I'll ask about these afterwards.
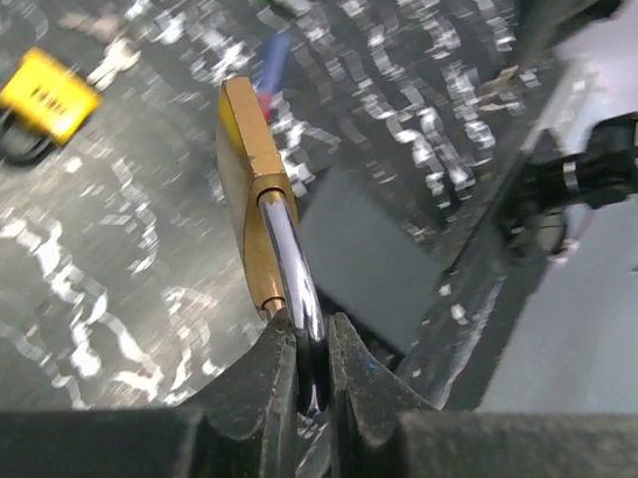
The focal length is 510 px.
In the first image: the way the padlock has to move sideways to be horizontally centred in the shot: right.
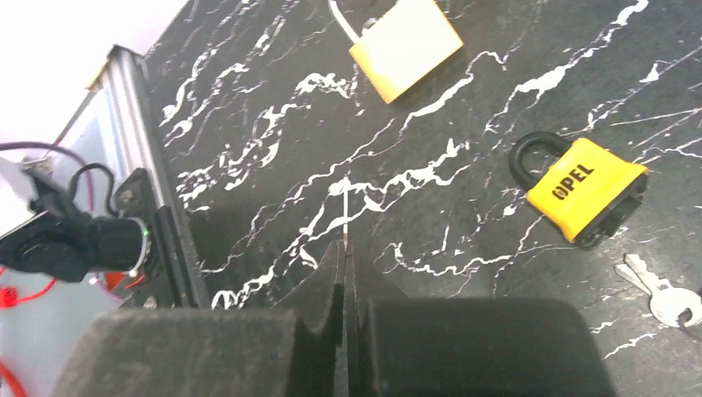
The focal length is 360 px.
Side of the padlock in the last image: right.
